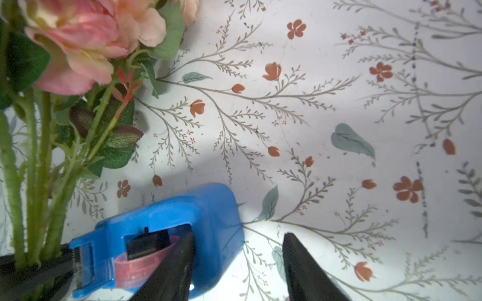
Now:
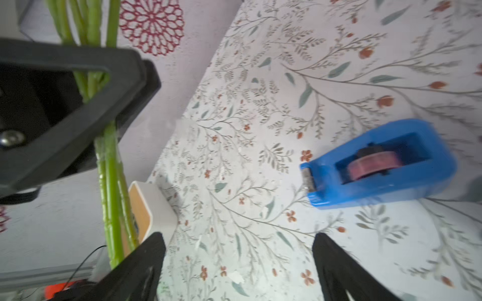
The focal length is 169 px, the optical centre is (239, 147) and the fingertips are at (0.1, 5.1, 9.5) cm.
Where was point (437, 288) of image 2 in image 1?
out of view
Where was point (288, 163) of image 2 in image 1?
[103, 204]
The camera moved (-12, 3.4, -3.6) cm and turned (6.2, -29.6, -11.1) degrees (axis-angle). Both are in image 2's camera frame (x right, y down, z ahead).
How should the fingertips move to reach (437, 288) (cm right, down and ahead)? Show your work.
Same point in image 1: out of view, so can't triangulate
Estimated depth ≈ 13.6 cm
Right of the camera ≈ 16.0 cm
Down from the camera ≈ 10.7 cm
Offset = (right, down, depth) - fingertips = (16.0, 10.7, 13.6) - (0.1, 5.1, 9.5) = (15.9, 5.6, 4.1) cm
Between the fingers? no
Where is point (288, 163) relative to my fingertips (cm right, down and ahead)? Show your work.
Same point in image 1: (103, 204)
Lens distortion: small
With the camera's turn undone = (103, 204) rotated by (-6.2, 29.6, 11.1) degrees = (202, 195)
Parallax in x = 202 - 288 = -86 px
Pixels from centre = 202 - 239 = -37 px
Depth = (focal length * move right - pixels from centre * move ahead) / parallax = (169 * (-12) - (-37) * (-3.6)) / (-86) = (-2028 - 133.2) / (-86) = -2161.2 / (-86) = 25.1 cm
Right of the camera = (x - centre x) * depth / focal length = (288 - 239) * 25.1 / 169 = 7.3 cm
Down from the camera = (y - centre y) * depth / focal length = (163 - 147) * 25.1 / 169 = 2.4 cm
Offset = (right, down, depth) - fingertips = (7.3, 2.4, 25.1) - (0.1, 5.1, 9.5) = (7.2, -2.7, 15.6) cm
Between the fingers? no
